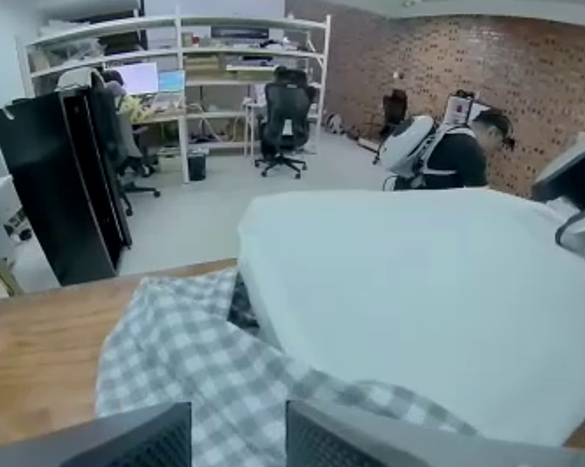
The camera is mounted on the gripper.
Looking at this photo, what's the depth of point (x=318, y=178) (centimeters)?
314.4

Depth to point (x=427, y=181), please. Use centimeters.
158.0

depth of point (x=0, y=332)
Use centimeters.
21.1

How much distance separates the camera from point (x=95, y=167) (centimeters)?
122.2

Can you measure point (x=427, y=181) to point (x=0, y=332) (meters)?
1.876

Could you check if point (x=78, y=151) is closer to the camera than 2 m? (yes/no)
yes

